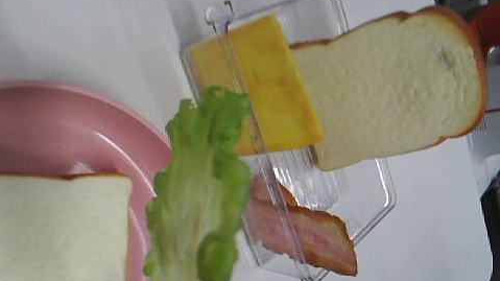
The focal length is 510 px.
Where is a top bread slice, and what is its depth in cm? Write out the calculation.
Pixel: (398, 87)
Edge pixels: (379, 19), (409, 150)
Span in the image = √((409 − 379)² + (150 − 19)²) = 134 px
True span ≈ 9.7 cm
Depth = focal length × true span / span in the image = 510 × 9.7 / 134 = 36.9 cm
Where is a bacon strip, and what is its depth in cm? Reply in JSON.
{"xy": [328, 247], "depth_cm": 32.1}
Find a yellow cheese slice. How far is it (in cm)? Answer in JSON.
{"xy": [286, 114], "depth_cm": 30.6}
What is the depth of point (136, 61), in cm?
32.3
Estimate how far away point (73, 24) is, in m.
0.295
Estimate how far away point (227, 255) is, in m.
0.110
